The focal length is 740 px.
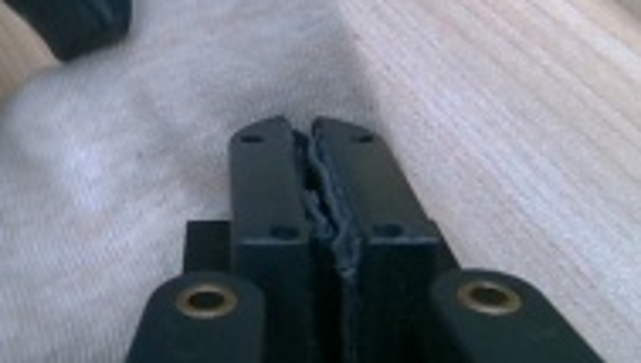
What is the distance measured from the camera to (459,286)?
0.07m

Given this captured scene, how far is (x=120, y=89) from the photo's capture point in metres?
0.09

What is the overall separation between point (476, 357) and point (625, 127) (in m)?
0.09

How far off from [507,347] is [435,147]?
0.07 meters

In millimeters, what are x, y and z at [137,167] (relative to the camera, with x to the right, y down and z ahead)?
(-23, -2, 90)

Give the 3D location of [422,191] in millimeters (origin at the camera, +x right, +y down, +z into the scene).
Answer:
(17, 2, 129)

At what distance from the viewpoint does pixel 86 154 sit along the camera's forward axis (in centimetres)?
9.0

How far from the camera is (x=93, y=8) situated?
9.3 centimetres

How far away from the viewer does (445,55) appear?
14.1 centimetres

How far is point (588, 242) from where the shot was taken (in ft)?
0.41

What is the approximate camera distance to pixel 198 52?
9.3cm

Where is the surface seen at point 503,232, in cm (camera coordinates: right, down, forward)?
(2.9, 0.8, 12.6)

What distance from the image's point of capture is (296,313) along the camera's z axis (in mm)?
70

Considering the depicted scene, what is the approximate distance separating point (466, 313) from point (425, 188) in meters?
0.07

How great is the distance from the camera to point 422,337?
0.07m
